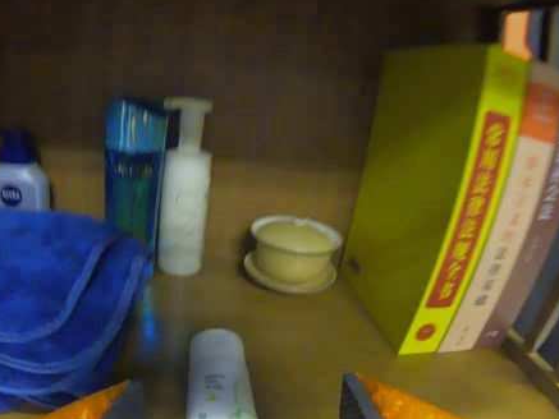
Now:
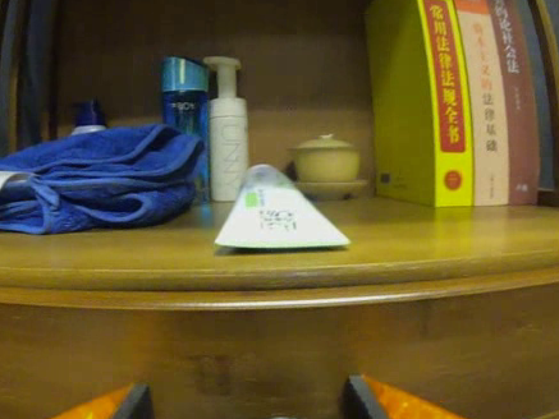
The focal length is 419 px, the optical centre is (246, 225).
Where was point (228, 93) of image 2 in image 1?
[190, 148]
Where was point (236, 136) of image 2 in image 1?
[192, 206]
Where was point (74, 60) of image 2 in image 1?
[3, 66]
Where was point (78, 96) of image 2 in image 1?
[4, 117]
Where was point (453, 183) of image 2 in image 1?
[424, 334]
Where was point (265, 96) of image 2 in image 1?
[235, 146]
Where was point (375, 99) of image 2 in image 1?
[368, 169]
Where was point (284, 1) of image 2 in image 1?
[288, 18]
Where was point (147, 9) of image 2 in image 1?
[103, 4]
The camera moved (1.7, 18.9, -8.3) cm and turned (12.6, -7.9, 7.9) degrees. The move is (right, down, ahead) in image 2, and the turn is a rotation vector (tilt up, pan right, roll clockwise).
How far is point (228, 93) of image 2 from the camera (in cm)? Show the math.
Match in image 1: (190, 148)
Lens distortion: too large to triangulate
Depth ≈ 47.9 cm
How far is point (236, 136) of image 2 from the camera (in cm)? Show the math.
Match in image 1: (192, 206)
Lens distortion: too large to triangulate
Depth ≈ 47.8 cm
